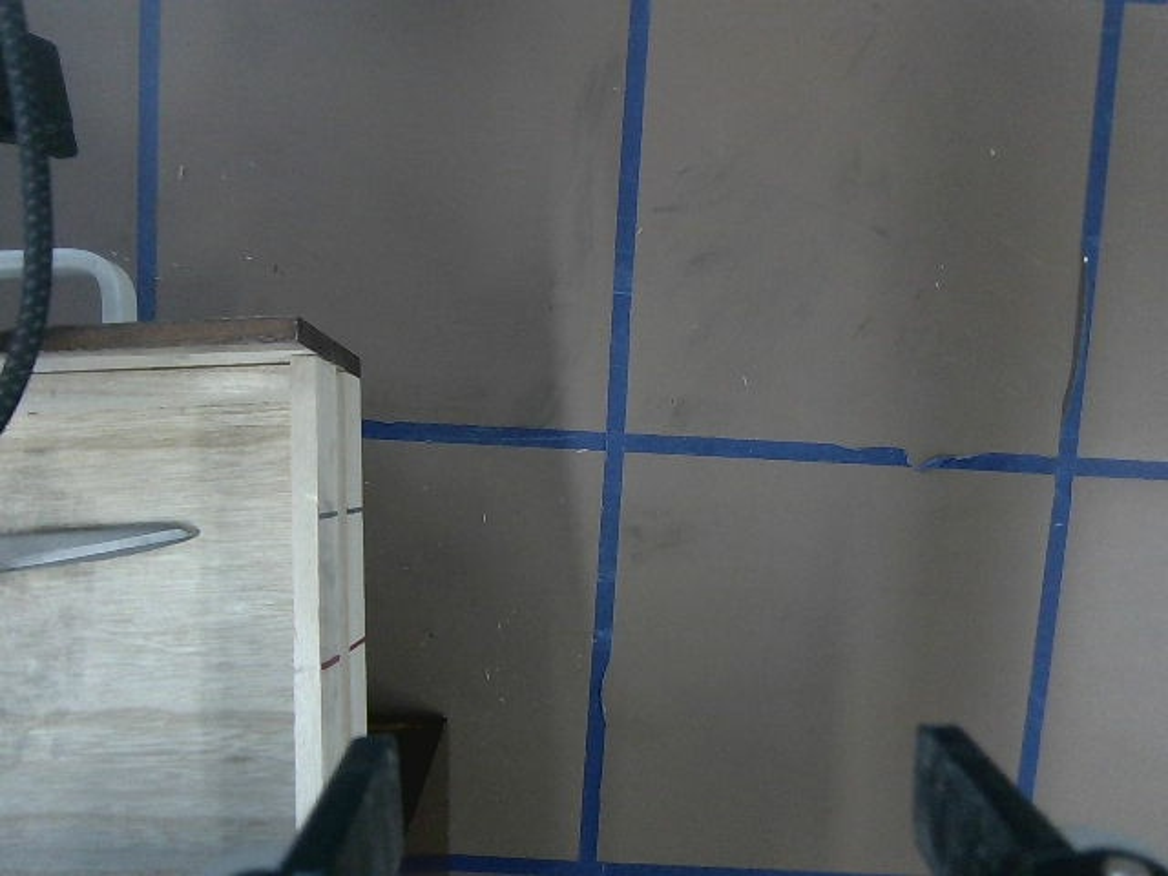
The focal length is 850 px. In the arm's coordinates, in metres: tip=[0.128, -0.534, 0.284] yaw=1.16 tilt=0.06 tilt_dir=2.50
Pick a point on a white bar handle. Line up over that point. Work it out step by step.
White bar handle: at (70, 263)
Going straight down, the gripper lands at: (609, 523)
Offset right in the image ≈ -0.196 m
Offset up in the image ≈ 0.120 m
Image right, in the arm's axes = (cos(yaw), sin(yaw)) = (cos(1.16), sin(1.16)) = (0.399, 0.917)
Image up, in the arm's axes = (-sin(yaw), cos(yaw)) = (-0.917, 0.399)
Move = offset right × image right + offset up × image up = -0.196 × (0.399, 0.917) + 0.120 × (-0.917, 0.399) = (-0.188, -0.132) m
Target = tip + move = (0.128, -0.534) + (-0.188, -0.132) = (-0.060, -0.666) m
Distance to move = √((-0.188)² + (-0.132)²) = 0.230 m
Lined up before moving (within 0.02 m)? 0.230 ≥ 0.02, so no
